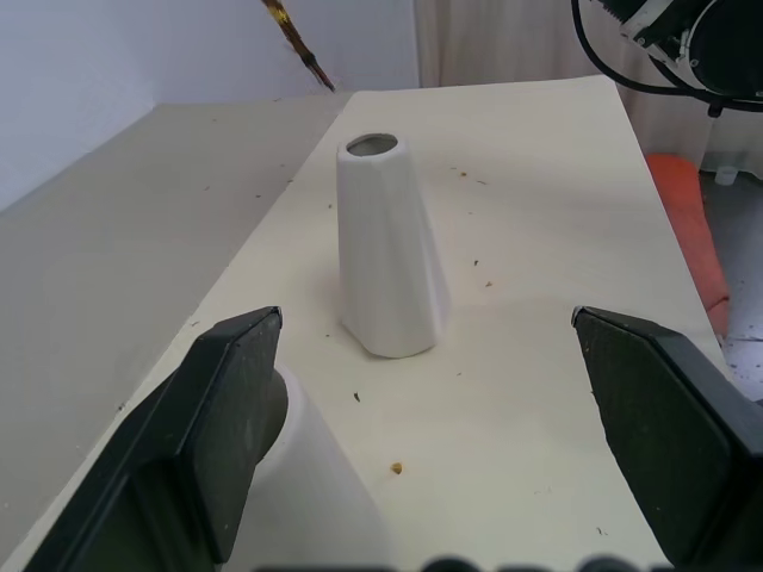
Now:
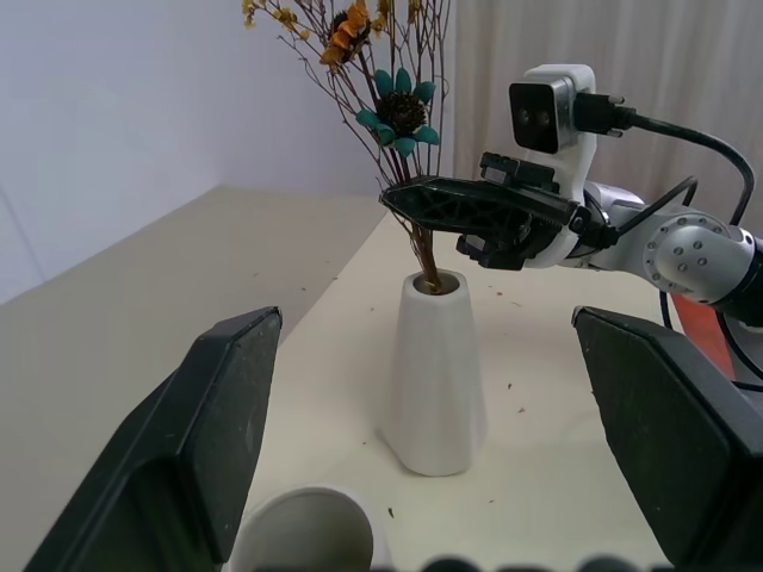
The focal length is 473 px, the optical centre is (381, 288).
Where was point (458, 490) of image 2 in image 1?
[425, 368]
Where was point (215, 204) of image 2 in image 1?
[159, 123]
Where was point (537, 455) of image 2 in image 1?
[505, 326]
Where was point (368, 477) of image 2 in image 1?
[333, 367]
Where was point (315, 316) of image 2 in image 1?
[270, 220]
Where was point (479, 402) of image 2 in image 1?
[438, 276]
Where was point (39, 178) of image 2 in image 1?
out of view
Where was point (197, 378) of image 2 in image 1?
on the gripper
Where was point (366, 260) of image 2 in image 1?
[322, 158]
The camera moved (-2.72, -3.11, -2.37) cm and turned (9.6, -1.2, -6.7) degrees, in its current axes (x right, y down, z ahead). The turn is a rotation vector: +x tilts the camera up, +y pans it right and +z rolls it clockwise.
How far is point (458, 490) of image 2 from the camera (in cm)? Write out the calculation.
Match in image 1: (425, 368)
Lens distortion: small
Without the rotation = (425, 368) rotated by (-9.6, 1.2, 6.7) degrees = (422, 458)
Disparity in x = 422 − 458 = -36 px
Pixels from centre = 422 − 381 = 41 px
Depth = (focal length × move right − pixels from centre × move ahead) / disparity = (473 × (-2.72) − 41 × (-2.37)) / (-36) = (-1286.56 − (-97.17)) / (-36) = -1189.39 / (-36) = 33.0 cm
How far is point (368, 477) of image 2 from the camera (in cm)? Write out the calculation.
Match in image 1: (333, 367)
Lens distortion: small
Without the rotation = (333, 367) rotated by (-9.6, 1.2, 6.7) degrees = (327, 445)
Disparity in x = 327 − 368 = -41 px
Pixels from centre = 327 − 381 = -54 px
Depth = (focal length × move right − pixels from centre × move ahead) / disparity = (473 × (-2.72) − (-54) × (-2.37)) / (-41) = (-1286.56 − 127.98) / (-41) = -1414.54 / (-41) = 34.5 cm
